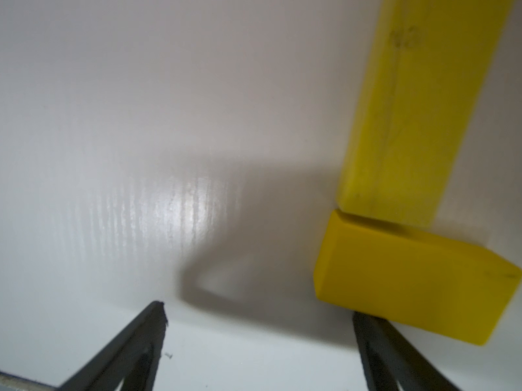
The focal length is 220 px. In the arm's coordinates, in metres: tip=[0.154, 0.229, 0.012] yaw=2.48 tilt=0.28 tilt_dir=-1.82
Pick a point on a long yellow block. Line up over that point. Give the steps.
Long yellow block: at (415, 111)
Where the gripper would land: (258, 307)
Offset right in the image ≈ 0.050 m
Offset up in the image ≈ 0.079 m
Image right, in the arm's axes = (cos(yaw), sin(yaw)) = (cos(2.48), sin(2.48)) = (-0.789, 0.614)
Image up, in the arm's axes = (-sin(yaw), cos(yaw)) = (-0.614, -0.789)
Move = offset right · image right + offset up · image up = 0.050 · (-0.789, 0.614) + 0.079 · (-0.614, -0.789) = (-0.088, -0.032) m
New position = tip + move = (0.154, 0.229) + (-0.088, -0.032) = (0.066, 0.197) m
Distance to move = √((-0.088)² + (-0.032)²) = 0.094 m
Already lined up (within 0.02 m)? 0.094 ≥ 0.02, so no
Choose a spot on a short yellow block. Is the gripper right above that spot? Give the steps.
Short yellow block: at (415, 281)
Where the gripper would land: (258, 307)
Offset right in the image ≈ 0.057 m
Offset up in the image ≈ 0.026 m
Image right, in the arm's axes = (cos(yaw), sin(yaw)) = (cos(2.48), sin(2.48)) = (-0.789, 0.614)
Image up, in the arm's axes = (-sin(yaw), cos(yaw)) = (-0.614, -0.789)
Move = offset right · image right + offset up · image up = 0.057 · (-0.789, 0.614) + 0.026 · (-0.614, -0.789) = (-0.061, 0.014) m
New position = tip + move = (0.154, 0.229) + (-0.061, 0.014) = (0.093, 0.243) m
Distance to move = √((-0.061)² + 0.014²) = 0.063 m
Lined up (within 0.02 m)? 0.063 ≥ 0.02, so no
